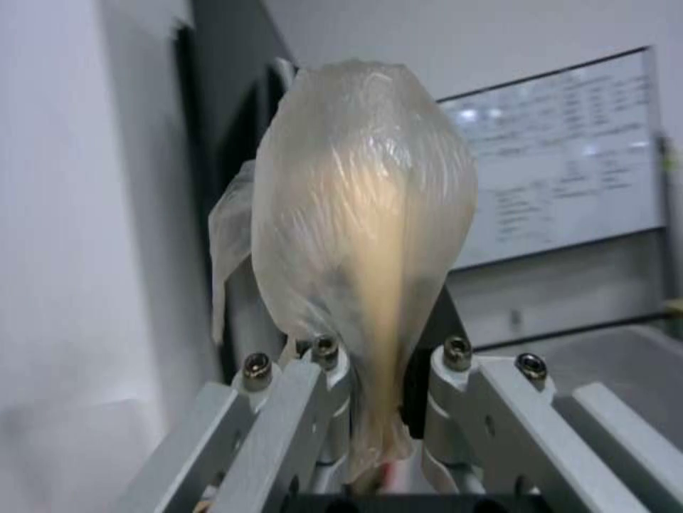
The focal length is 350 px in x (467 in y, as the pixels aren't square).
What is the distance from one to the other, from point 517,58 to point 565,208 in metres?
0.812

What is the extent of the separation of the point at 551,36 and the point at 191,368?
8.471 ft

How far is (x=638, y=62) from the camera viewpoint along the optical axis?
86.04 inches

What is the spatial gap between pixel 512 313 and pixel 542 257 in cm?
38.0

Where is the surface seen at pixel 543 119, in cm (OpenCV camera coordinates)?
(130.2, -67.0, 225.6)

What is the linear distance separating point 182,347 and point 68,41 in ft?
1.681

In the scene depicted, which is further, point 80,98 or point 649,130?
point 649,130

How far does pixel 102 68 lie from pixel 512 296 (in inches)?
105.08

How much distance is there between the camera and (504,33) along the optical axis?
7.508 ft

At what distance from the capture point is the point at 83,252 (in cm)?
69.4

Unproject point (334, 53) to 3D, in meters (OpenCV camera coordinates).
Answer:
(-0.064, -1.071, 2.438)

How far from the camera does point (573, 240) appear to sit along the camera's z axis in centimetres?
233.2

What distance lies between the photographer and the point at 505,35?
2.289 metres

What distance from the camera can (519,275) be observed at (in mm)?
2597

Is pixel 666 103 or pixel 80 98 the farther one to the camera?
pixel 666 103

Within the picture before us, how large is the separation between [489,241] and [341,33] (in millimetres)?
1487

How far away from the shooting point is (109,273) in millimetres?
692

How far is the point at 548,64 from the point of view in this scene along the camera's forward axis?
227.1 cm

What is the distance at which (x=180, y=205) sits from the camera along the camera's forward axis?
83.5 cm

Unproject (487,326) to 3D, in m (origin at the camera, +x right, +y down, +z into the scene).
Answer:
(1.106, 0.406, 2.666)

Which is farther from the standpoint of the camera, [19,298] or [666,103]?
[666,103]
